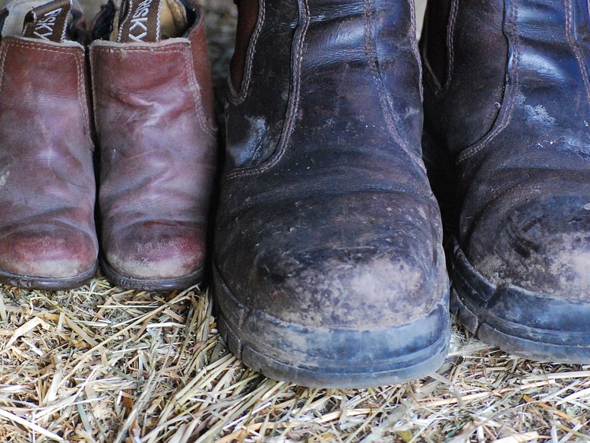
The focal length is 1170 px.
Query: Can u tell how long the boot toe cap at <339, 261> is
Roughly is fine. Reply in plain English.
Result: close to 105mm
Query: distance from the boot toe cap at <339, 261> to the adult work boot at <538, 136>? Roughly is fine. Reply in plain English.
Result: 137mm
